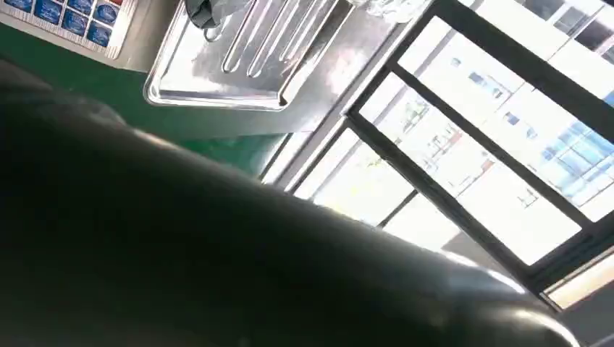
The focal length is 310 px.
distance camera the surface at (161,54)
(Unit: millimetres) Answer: Approximately 309 millimetres
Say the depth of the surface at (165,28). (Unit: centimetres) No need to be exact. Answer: Approximately 30 centimetres
